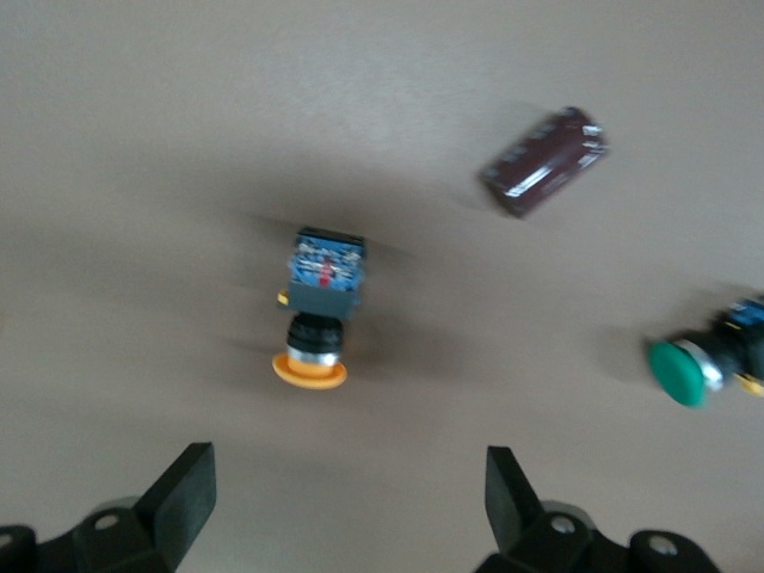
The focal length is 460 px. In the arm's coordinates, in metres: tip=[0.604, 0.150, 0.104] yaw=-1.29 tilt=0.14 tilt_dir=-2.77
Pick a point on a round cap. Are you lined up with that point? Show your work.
Round cap: at (309, 370)
Spot straight below the gripper: (361, 347)
Offset right in the picture ~ -0.026 m
Offset up in the picture ~ -0.001 m
Picture right, in the arm's axes = (cos(yaw), sin(yaw)) = (cos(-1.29), sin(-1.29)) = (0.277, -0.961)
Picture up, in the arm's axes = (-sin(yaw), cos(yaw)) = (0.961, 0.277)
Move = offset right * picture right + offset up * picture up = -0.026 * (0.277, -0.961) + (-0.001) * (0.961, 0.277) = (-0.008, 0.025) m
Target = tip + move = (0.604, 0.150) + (-0.008, 0.025) = (0.596, 0.175) m
Length of the move = sqrt((-0.008)**2 + 0.025**2) = 0.026 m
Lined up (within 0.02 m)? 0.026 >= 0.02, so no
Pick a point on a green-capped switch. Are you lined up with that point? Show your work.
Green-capped switch: at (698, 364)
Spot straight below the gripper: (361, 347)
Offset right in the picture ~ 0.179 m
Offset up in the picture ~ -0.004 m
Picture right, in the arm's axes = (cos(yaw), sin(yaw)) = (cos(-1.29), sin(-1.29)) = (0.277, -0.961)
Picture up, in the arm's axes = (-sin(yaw), cos(yaw)) = (0.961, 0.277)
Move = offset right * picture right + offset up * picture up = 0.179 * (0.277, -0.961) + (-0.004) * (0.961, 0.277) = (0.046, -0.173) m
Target = tip + move = (0.604, 0.150) + (0.046, -0.173) = (0.650, -0.023) m
Length of the move = sqrt(0.046**2 + (-0.173)**2) = 0.179 m
Lined up (within 0.02 m)? 0.179 >= 0.02, so no
